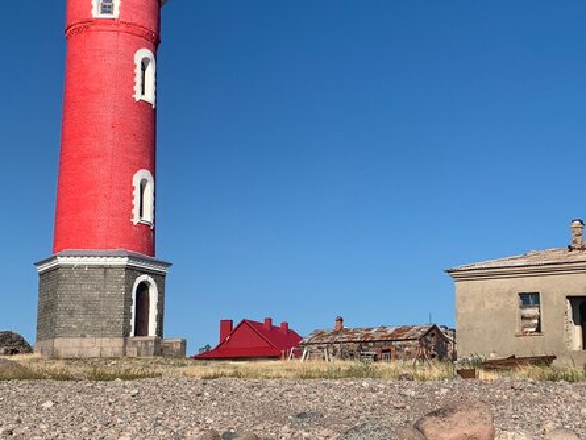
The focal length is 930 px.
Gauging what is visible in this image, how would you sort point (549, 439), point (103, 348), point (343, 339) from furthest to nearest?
point (343, 339)
point (103, 348)
point (549, 439)

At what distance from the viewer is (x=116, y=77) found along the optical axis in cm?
2836

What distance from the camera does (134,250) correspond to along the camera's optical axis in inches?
1089

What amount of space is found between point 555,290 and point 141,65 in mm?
14071

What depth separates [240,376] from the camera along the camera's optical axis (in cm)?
1966

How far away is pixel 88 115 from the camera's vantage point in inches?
1108

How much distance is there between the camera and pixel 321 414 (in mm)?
12667

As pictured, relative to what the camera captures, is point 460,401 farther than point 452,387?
No

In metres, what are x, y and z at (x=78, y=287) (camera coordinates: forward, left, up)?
(27.01, 5.94, -1.91)

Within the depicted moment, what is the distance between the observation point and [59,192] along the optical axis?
28.1m

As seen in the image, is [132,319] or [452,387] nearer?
[452,387]

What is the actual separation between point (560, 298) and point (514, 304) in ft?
4.26

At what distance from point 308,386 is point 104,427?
479cm

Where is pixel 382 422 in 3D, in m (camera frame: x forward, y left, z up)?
(10.52, -1.02, -2.30)

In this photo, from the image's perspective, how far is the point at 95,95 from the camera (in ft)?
92.6

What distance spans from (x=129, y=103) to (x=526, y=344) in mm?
13520

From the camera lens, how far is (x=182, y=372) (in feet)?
69.5

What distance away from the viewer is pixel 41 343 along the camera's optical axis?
27.8 metres

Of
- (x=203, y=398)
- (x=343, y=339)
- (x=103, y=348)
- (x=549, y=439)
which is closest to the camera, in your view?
(x=549, y=439)

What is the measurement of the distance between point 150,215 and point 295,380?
11.6m

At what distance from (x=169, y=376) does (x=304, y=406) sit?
6952 mm

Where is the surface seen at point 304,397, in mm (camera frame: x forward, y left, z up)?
(14613, -201, -2774)

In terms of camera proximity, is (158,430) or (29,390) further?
(29,390)
